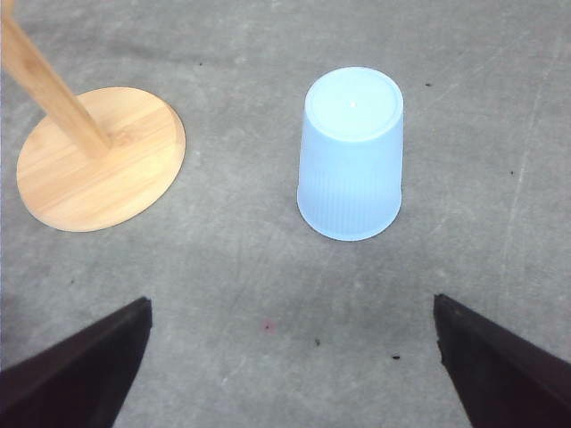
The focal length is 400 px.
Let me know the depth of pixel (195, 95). 0.39 metres
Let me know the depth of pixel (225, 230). 0.32 metres
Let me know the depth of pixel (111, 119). 0.37 metres
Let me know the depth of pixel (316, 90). 0.24 metres
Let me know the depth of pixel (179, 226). 0.33 metres
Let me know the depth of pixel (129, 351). 0.10 metres
